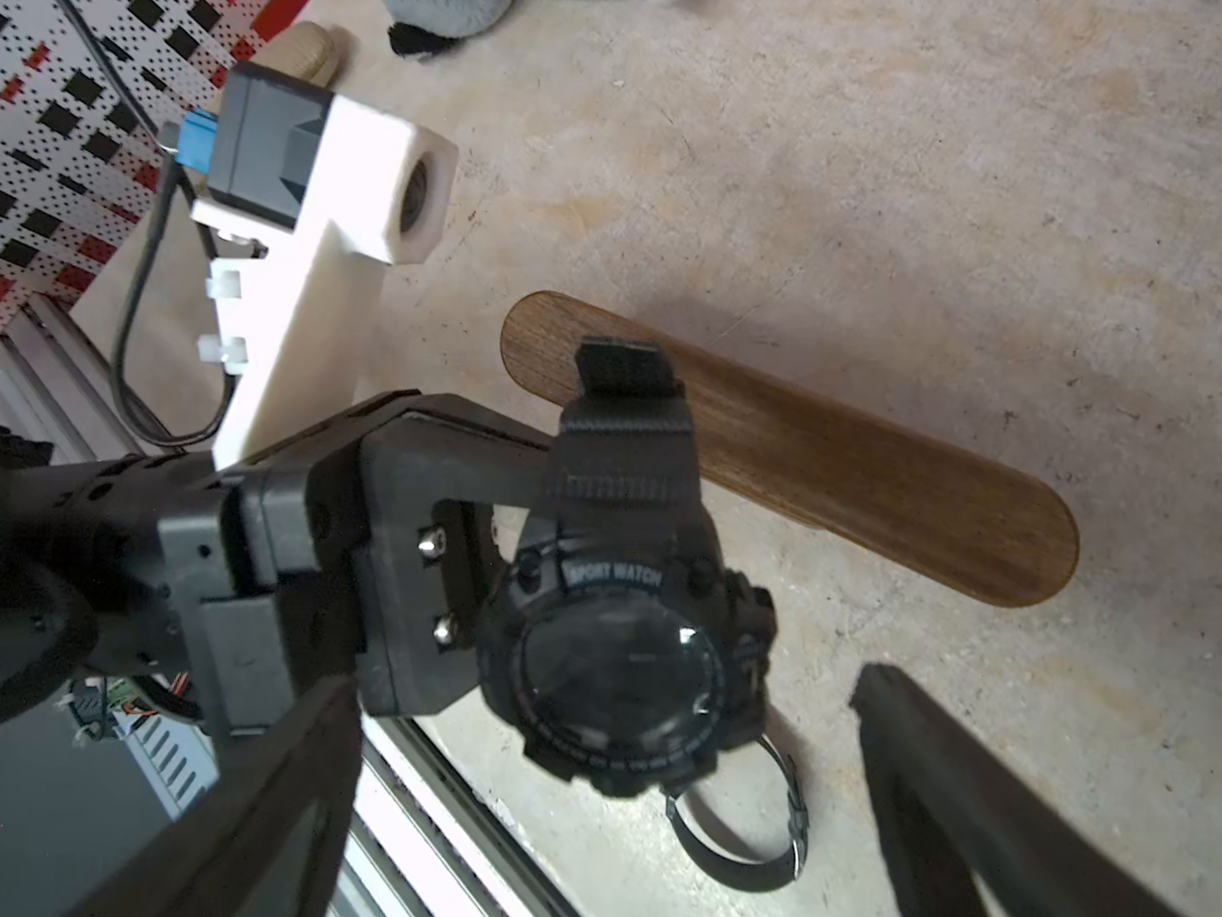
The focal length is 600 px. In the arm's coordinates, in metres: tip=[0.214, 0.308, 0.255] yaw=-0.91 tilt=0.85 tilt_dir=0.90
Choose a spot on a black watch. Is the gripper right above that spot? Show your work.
Black watch: at (620, 659)
Where the gripper would land: (615, 716)
Offset right in the image ≈ 0.002 m
Offset up in the image ≈ 0.009 m
Image right, in the arm's axes = (cos(yaw), sin(yaw)) = (cos(-0.91), sin(-0.91)) = (0.614, -0.790)
Image up, in the arm's axes = (-sin(yaw), cos(yaw)) = (0.790, 0.614)
Move = offset right × image right + offset up × image up = 0.002 × (0.614, -0.790) + 0.009 × (0.790, 0.614) = (0.008, 0.004) m
Target = tip + move = (0.214, 0.308) + (0.008, 0.004) = (0.222, 0.312) m
Distance to move = √(0.008² + 0.004²) = 0.009 m
Lined up (within 0.02 m)? 0.009 < 0.02, so yes
